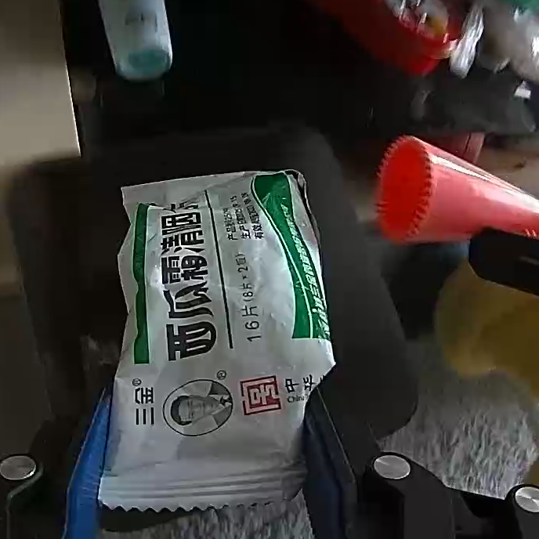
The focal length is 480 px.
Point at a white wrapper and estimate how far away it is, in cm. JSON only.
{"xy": [229, 336], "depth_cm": 11.4}
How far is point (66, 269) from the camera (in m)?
0.230
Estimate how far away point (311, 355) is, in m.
0.109
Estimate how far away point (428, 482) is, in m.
0.069
